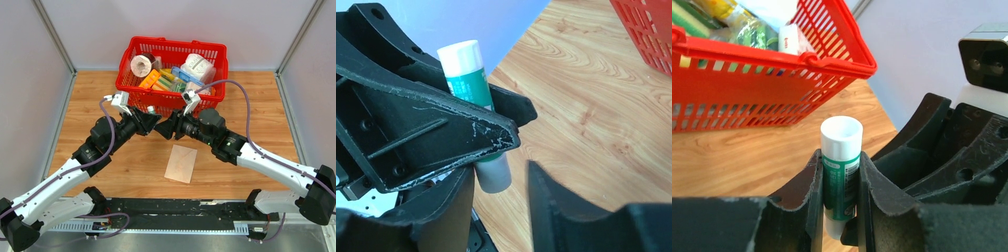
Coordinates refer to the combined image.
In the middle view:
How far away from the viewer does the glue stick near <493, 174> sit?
13.6 cm
